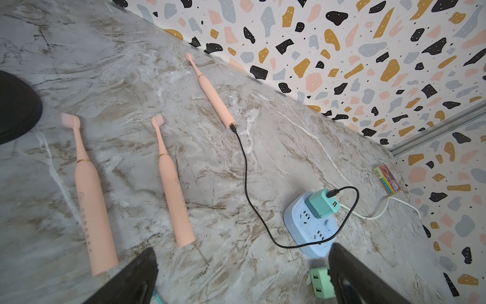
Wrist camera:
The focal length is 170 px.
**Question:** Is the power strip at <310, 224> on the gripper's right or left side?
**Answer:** right

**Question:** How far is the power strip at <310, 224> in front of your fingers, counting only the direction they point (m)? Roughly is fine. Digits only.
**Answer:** 0.17

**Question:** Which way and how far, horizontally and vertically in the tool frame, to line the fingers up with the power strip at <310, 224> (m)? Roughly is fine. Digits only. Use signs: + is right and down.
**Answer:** [0.13, 0.16]

